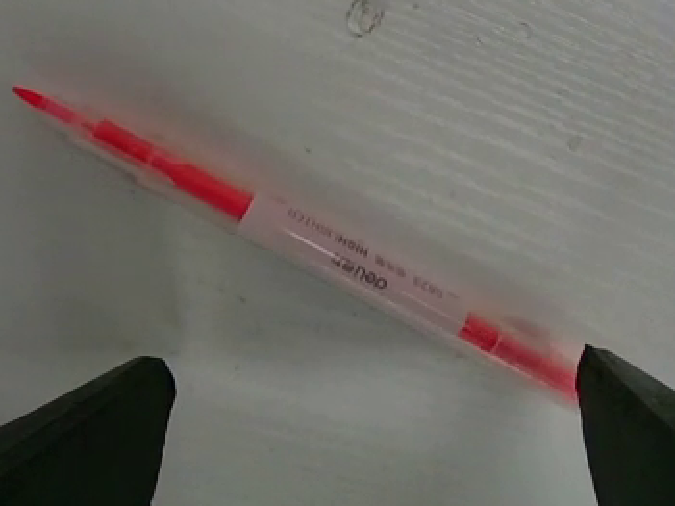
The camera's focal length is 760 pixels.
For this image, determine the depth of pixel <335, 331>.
16.1 cm

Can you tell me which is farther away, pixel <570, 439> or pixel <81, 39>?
pixel <570, 439>

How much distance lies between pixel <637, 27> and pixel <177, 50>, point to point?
8.4 cm

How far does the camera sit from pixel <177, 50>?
14.0 cm

